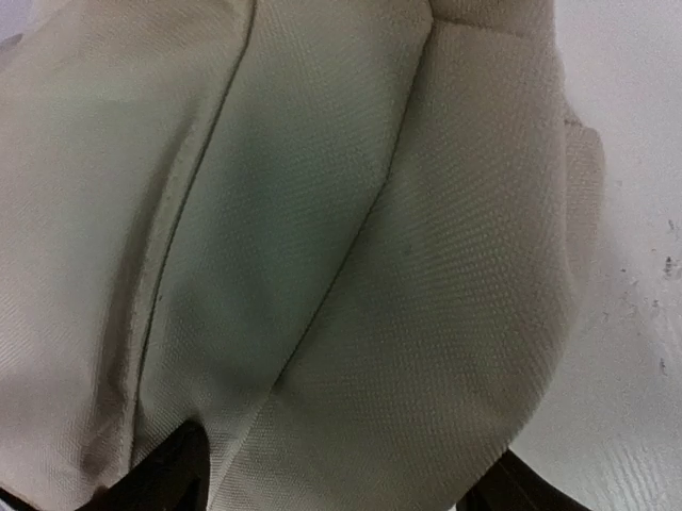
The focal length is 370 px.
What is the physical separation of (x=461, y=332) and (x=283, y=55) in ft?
0.275

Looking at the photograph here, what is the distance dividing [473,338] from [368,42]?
78mm

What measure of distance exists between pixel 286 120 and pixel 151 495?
9.6 cm

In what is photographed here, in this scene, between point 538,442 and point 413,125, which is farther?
point 538,442

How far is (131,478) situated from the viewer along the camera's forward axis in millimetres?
62

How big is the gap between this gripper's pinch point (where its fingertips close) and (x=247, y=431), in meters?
0.028

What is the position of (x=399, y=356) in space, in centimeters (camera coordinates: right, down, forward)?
(1.5, 2.3, 8.3)

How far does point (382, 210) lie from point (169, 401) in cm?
7.9

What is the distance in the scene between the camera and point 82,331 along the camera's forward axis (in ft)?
0.315

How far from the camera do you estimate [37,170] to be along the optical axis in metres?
0.102

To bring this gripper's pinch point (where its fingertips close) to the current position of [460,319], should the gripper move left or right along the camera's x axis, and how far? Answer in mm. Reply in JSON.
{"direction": "right", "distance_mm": 26}

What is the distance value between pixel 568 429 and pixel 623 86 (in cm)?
12.4

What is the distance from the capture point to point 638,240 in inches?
3.62

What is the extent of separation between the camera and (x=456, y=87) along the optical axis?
80 mm

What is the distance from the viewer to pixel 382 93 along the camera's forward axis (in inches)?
3.42

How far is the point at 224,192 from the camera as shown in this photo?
0.297 ft

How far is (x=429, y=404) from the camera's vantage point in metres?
0.076

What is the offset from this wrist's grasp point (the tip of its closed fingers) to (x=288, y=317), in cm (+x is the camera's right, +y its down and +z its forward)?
(-1.4, -3.5, 0.1)

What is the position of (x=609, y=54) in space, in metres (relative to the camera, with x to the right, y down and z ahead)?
(0.100, -0.073, 0.093)

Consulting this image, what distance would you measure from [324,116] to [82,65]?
0.098 m

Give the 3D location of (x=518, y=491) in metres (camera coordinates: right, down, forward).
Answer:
(0.037, 0.048, 0.057)

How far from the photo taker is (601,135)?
3.88 inches

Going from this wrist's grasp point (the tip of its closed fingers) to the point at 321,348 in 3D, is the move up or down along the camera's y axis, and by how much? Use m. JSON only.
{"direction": "up", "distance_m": 0.028}
